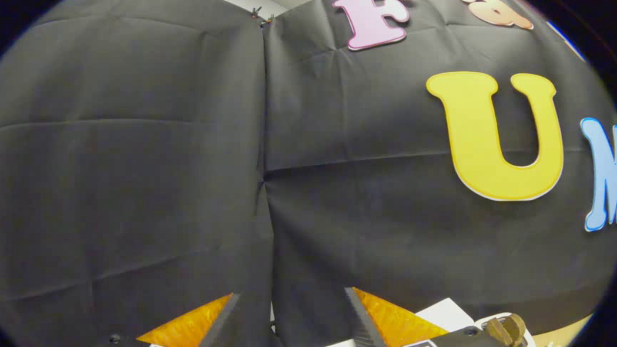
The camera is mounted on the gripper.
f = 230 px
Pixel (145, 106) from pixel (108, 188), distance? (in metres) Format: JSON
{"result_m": 0.254}

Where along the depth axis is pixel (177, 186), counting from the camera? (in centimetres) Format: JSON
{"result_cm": 51.8}

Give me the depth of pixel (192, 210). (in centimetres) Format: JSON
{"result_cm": 54.2}

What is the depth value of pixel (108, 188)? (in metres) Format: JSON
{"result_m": 0.356}

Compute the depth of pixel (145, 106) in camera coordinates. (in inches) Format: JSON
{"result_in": 17.8}

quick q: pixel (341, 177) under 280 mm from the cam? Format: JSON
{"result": false}

